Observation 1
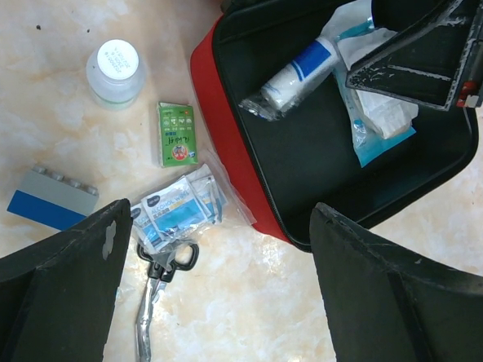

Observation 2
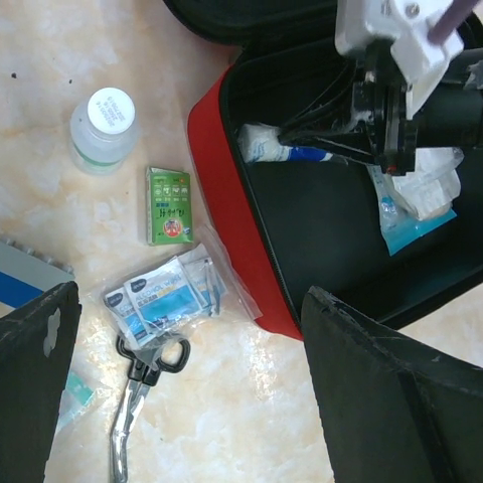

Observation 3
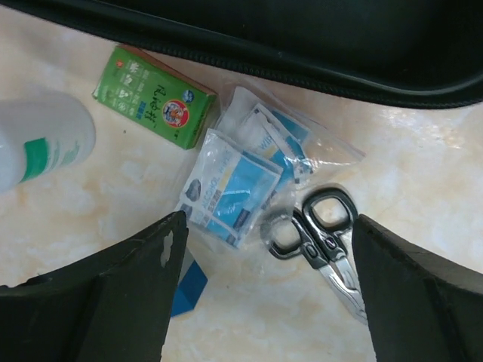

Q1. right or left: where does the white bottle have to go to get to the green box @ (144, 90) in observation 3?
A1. right

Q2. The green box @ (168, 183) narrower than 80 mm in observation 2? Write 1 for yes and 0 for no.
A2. 1

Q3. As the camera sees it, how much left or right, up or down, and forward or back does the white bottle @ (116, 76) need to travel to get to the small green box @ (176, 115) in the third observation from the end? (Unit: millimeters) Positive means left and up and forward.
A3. -32, -14, +94

